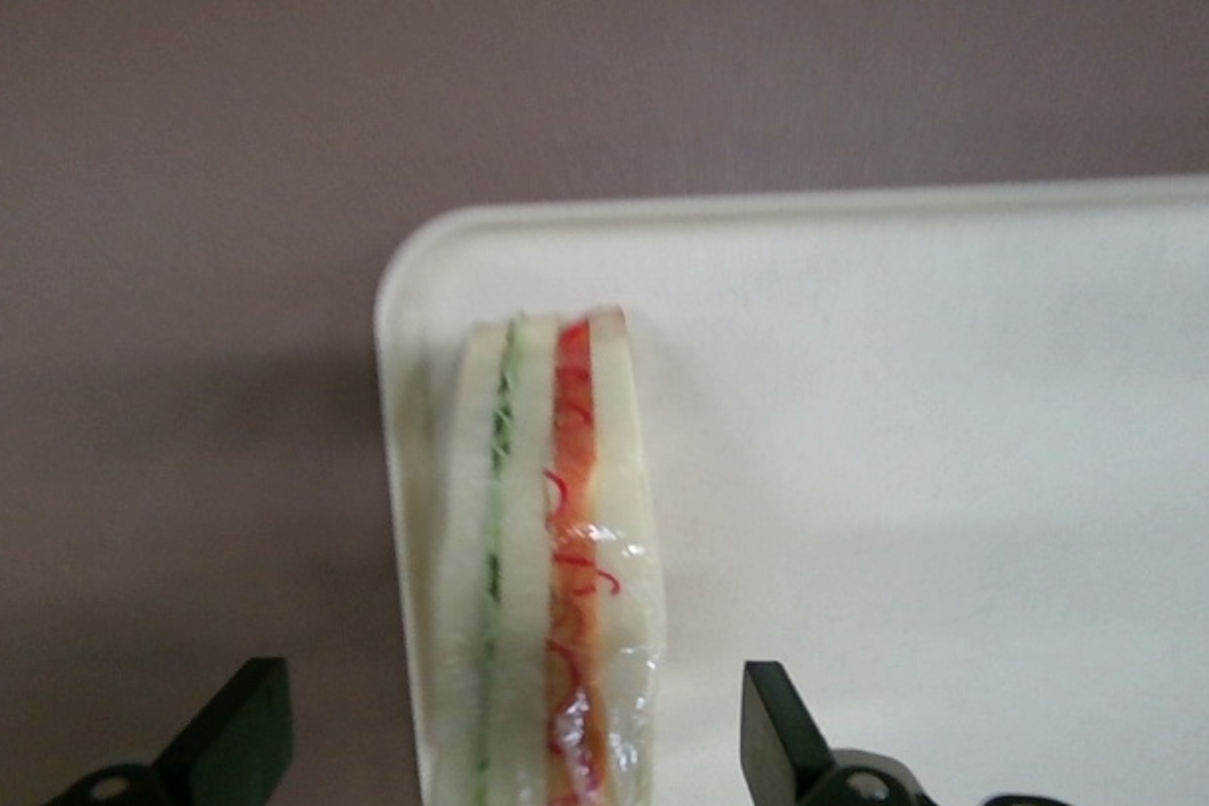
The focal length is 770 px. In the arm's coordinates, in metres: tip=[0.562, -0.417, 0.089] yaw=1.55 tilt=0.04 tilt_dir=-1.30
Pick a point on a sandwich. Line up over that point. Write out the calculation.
Sandwich: at (544, 596)
Where the gripper would land: (522, 671)
Gap right in the image ≈ 0.005 m
Gap up in the image ≈ 0.015 m
Image right, in the arm's axes = (cos(yaw), sin(yaw)) = (cos(1.55), sin(1.55)) = (0.021, 1.000)
Image up, in the arm's axes = (-sin(yaw), cos(yaw)) = (-1.000, 0.021)
Move = gap right × image right + gap up × image up = 0.005 × (0.021, 1.000) + 0.015 × (-1.000, 0.021) = (-0.015, 0.005) m
Goal = tip + move = (0.562, -0.417) + (-0.015, 0.005) = (0.547, -0.412) m
Distance to move = √((-0.015)² + 0.005²) = 0.016 m
Lined up before the move (within 0.02 m)? 0.016 < 0.02, so yes
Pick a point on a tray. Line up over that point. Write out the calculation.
Tray: at (932, 497)
Where the gripper would land: (522, 671)
Gap right in the image ≈ 0.123 m
Gap up in the image ≈ 0.014 m
Image right, in the arm's axes = (cos(yaw), sin(yaw)) = (cos(1.55), sin(1.55)) = (0.021, 1.000)
Image up, in the arm's axes = (-sin(yaw), cos(yaw)) = (-1.000, 0.021)
Move = gap right × image right + gap up × image up = 0.123 × (0.021, 1.000) + 0.014 × (-1.000, 0.021) = (-0.011, 0.123) m
Goal = tip + move = (0.562, -0.417) + (-0.011, 0.123) = (0.551, -0.294) m
Distance to move = √((-0.011)² + 0.123²) = 0.123 m
Lined up before the move (within 0.02 m)? 0.123 ≥ 0.02, so no
